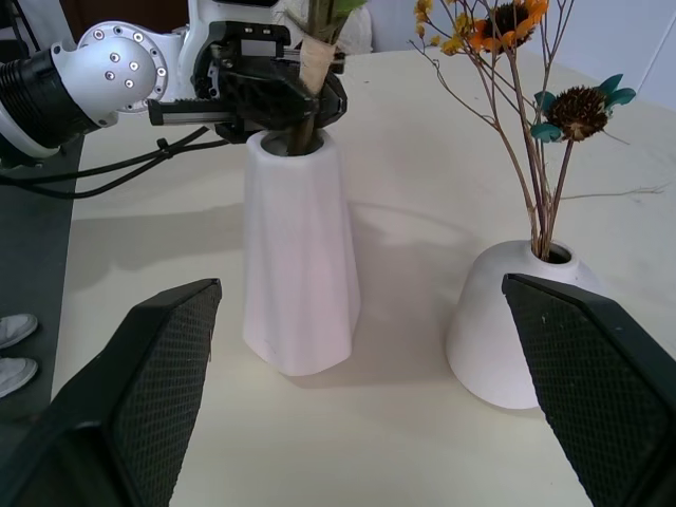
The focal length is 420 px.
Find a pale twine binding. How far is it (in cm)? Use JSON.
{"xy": [318, 53], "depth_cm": 14.7}
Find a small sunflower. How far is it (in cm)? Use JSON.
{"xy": [518, 18], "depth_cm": 17.1}
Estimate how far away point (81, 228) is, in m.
0.387
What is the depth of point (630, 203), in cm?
40.1
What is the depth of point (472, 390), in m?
0.245
